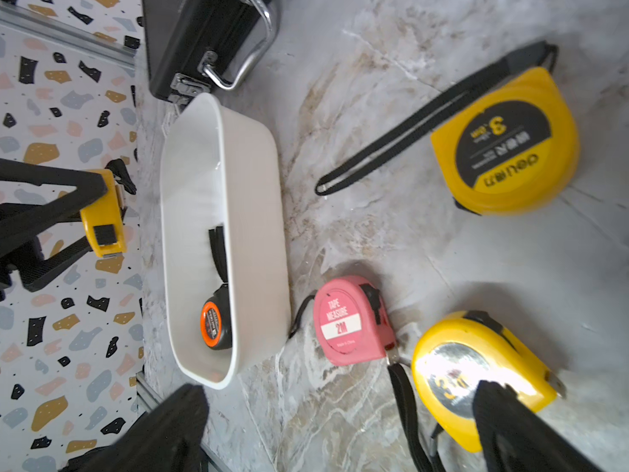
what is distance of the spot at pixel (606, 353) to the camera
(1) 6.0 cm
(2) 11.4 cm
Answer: 2
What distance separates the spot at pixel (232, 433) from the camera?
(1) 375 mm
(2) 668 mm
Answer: 1
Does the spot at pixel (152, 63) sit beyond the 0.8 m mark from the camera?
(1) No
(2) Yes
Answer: 1
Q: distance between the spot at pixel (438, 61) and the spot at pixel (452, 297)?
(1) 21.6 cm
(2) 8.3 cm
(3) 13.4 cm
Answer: 3
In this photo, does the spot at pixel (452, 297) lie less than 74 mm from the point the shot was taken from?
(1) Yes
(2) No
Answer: 2
